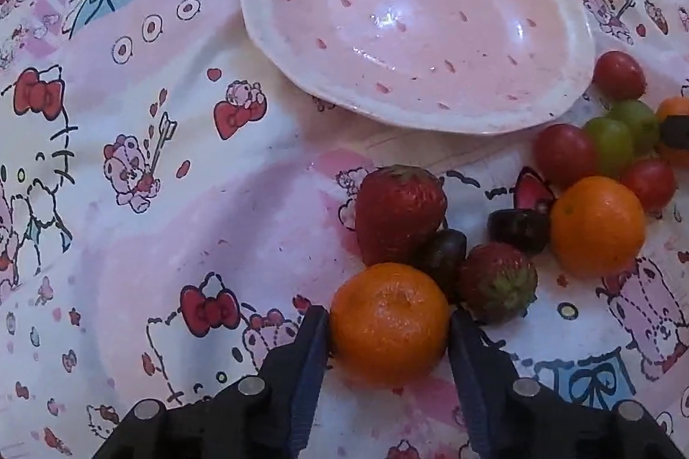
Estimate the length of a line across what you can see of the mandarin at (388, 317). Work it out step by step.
Actual span ~ 4.1 cm
Opposite edges: (381, 386), (395, 263)
Span in the image = sqrt((395 - 381)**2 + (386 - 263)**2) = 124 px
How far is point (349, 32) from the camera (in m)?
0.174
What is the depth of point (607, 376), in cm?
12.2
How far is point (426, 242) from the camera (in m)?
0.136
